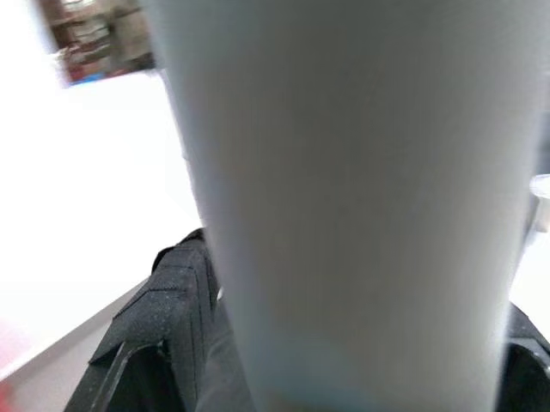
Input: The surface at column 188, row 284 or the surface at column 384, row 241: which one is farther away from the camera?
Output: The surface at column 188, row 284
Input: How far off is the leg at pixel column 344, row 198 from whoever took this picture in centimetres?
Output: 4.3 centimeters
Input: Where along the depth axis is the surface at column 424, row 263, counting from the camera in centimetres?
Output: 4.7 centimeters
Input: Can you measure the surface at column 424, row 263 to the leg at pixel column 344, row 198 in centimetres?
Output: 1.6 centimeters
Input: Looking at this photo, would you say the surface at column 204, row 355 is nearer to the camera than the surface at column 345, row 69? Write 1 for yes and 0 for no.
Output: 0
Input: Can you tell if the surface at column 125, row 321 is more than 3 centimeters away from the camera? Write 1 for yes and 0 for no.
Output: 1
